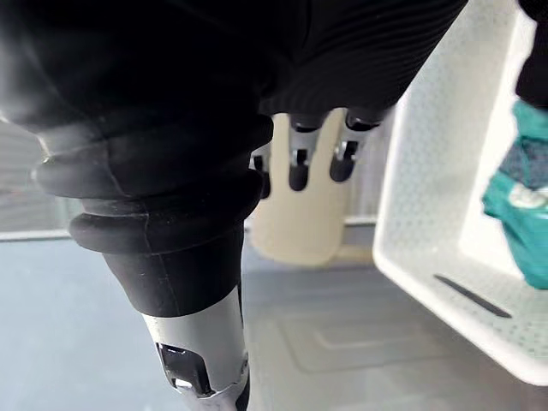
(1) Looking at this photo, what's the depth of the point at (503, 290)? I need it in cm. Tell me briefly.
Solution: The point at (503, 290) sits 31.1 centimetres from the camera.
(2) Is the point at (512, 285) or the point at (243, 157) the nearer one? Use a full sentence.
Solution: Between the point at (512, 285) and the point at (243, 157), the lens is nearest to the point at (243, 157).
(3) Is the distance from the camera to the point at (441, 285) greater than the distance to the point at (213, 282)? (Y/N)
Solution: Y
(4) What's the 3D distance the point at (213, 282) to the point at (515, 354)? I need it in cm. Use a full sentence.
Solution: Going straight from the point at (213, 282) to the point at (515, 354) covers 31.0 centimetres.
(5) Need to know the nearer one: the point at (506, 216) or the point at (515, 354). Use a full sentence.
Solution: Comparing the point at (506, 216) and the point at (515, 354), the smaller distance from the camera belongs to the point at (515, 354).
